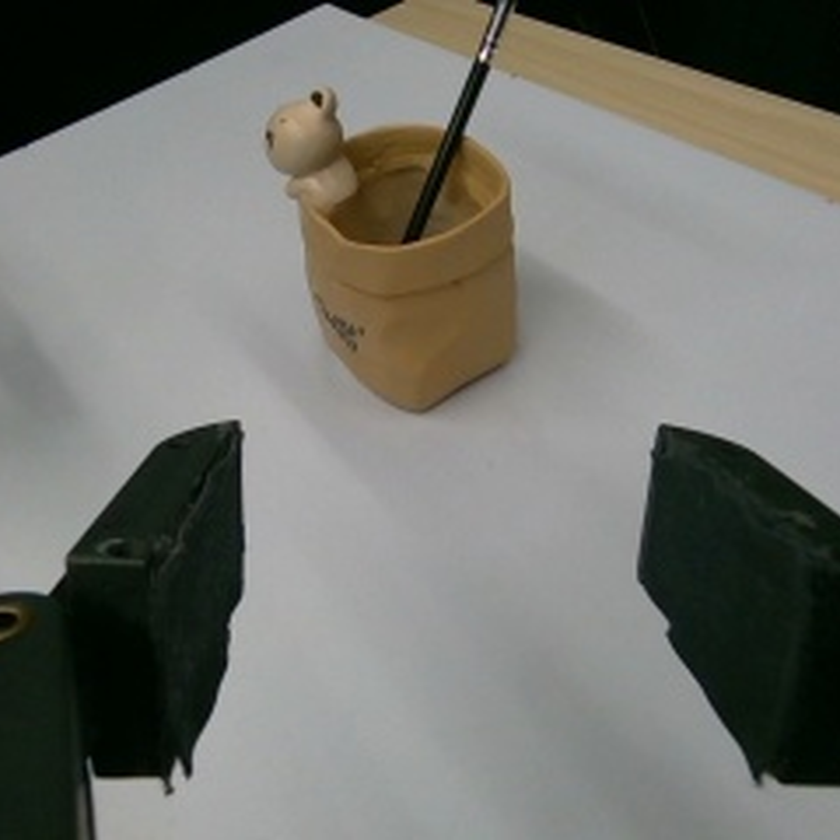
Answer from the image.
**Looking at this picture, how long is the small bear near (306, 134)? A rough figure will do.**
3 cm.

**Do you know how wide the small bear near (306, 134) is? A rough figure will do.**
2 cm.

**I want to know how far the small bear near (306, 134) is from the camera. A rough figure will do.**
25 cm.

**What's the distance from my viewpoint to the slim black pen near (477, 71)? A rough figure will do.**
26 cm.

